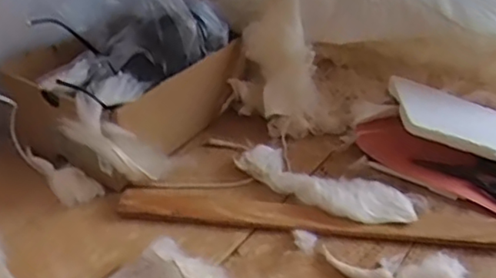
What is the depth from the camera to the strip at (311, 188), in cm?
78.3
